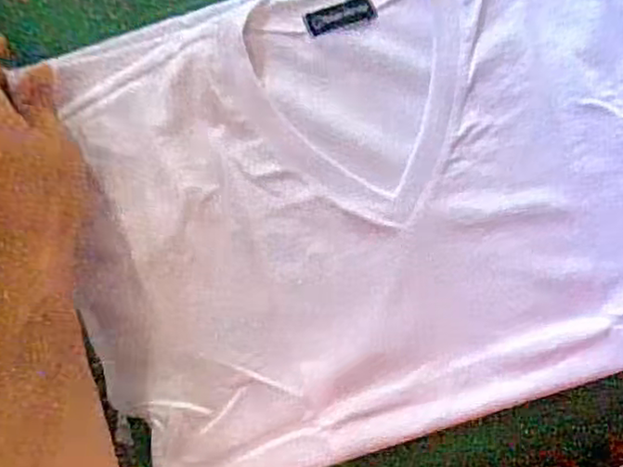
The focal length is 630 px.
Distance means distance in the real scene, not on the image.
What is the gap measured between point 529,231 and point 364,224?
13.0 centimetres

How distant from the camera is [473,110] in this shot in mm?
486

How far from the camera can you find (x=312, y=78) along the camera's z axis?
0.502 m

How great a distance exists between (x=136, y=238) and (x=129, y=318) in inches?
2.43

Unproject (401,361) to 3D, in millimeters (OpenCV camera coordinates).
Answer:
(73, 103, 499)

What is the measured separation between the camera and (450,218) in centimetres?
49.2

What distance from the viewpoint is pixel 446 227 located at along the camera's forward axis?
49.3 cm

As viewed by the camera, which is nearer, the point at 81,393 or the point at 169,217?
the point at 81,393

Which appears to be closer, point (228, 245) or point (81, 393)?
point (81, 393)

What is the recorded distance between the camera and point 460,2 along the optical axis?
1.580 ft

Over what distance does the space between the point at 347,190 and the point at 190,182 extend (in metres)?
0.117

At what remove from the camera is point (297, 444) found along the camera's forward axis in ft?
1.644

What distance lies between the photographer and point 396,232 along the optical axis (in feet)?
1.634

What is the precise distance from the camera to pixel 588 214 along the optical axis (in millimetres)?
473

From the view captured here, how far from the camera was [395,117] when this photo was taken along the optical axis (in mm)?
495

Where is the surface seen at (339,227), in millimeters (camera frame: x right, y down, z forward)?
(24, -3, 503)

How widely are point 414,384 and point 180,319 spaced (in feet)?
0.622

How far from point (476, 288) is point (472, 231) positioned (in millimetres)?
45

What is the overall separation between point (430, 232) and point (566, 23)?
18.7 cm

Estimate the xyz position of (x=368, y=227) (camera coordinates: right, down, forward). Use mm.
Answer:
(46, -4, 500)
